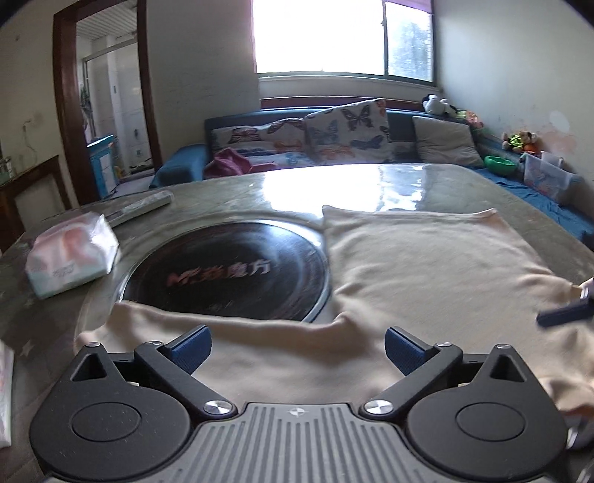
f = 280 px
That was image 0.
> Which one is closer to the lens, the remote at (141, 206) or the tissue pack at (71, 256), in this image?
The tissue pack.
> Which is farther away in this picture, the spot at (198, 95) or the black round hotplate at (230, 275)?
The spot at (198, 95).
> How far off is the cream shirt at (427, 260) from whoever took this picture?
Approx. 27.7 centimetres.
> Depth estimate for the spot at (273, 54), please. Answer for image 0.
Approx. 212.8 centimetres.
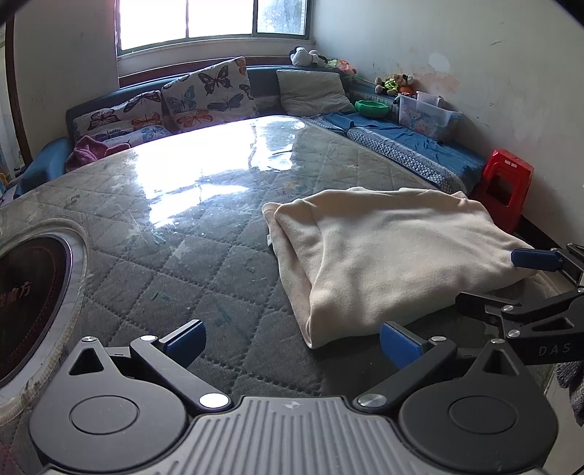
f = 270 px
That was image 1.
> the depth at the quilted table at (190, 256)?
Approx. 23.9 centimetres.
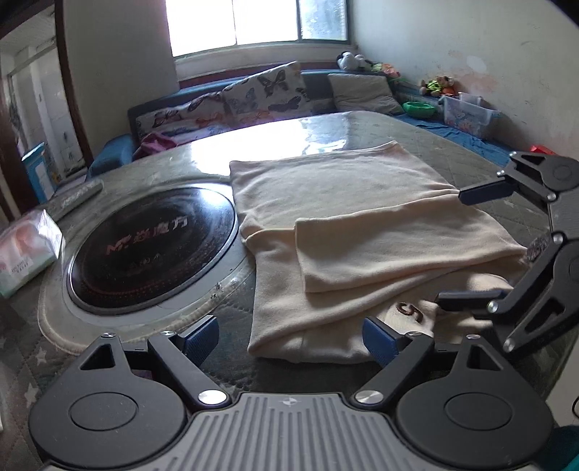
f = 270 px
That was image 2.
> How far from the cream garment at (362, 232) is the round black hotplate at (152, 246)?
Approx. 22.8 centimetres.
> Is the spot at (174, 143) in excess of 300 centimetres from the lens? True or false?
False.
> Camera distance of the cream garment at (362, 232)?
Approx. 24.0 centimetres.
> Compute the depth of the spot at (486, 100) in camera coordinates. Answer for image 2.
Approx. 145.8 centimetres.
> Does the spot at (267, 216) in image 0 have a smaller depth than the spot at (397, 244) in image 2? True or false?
False.
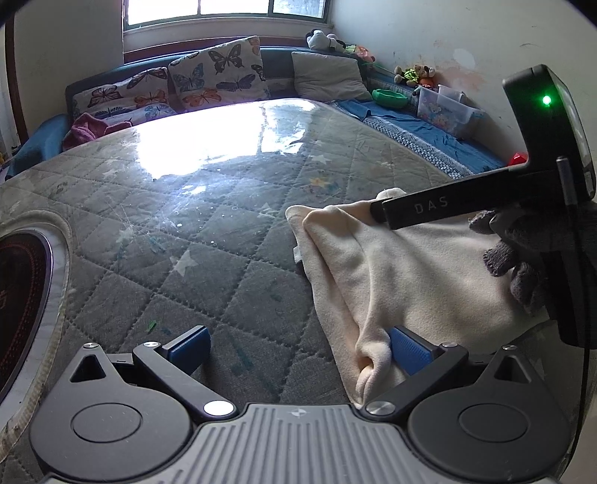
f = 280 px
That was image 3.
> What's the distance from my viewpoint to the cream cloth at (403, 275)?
Approx. 18.1 centimetres.
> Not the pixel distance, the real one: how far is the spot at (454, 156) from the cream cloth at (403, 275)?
Approx. 145.1 centimetres.
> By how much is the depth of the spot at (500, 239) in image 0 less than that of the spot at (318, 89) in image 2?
159.5 centimetres.
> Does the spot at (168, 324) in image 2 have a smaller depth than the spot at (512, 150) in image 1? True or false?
True.
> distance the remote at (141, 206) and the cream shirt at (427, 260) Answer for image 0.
Approx. 45.3 centimetres.
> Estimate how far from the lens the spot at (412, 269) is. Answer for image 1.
Approx. 20.9 centimetres.
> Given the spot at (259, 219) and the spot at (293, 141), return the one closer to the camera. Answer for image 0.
The spot at (259, 219).
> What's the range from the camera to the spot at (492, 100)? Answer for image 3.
Approx. 133.8 centimetres.
